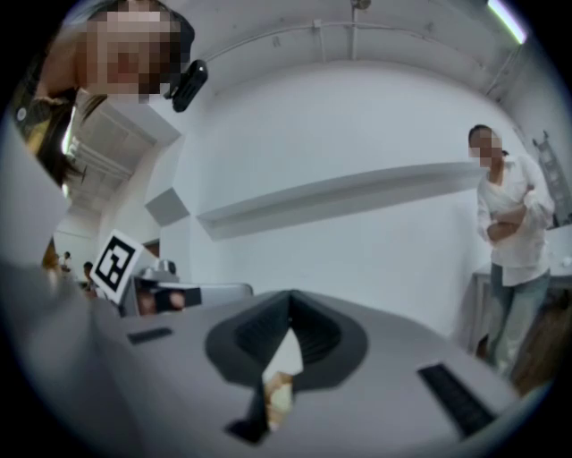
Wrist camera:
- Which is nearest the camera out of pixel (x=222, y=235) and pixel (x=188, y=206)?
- pixel (x=188, y=206)
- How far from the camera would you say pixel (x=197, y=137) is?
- roughly 81.4 centimetres
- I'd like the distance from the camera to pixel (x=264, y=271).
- roughly 73.4 centimetres
